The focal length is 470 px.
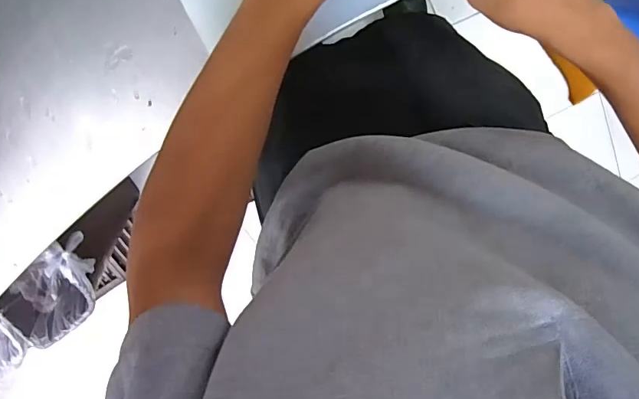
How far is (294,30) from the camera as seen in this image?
308 mm

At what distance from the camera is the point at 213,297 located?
0.314m

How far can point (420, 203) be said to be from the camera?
0.873 feet

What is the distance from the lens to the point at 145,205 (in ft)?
0.972

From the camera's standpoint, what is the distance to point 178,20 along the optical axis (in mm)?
391

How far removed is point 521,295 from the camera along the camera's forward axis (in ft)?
0.568

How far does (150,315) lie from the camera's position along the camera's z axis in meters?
0.264

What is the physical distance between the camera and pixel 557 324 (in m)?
0.164

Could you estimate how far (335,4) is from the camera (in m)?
0.383
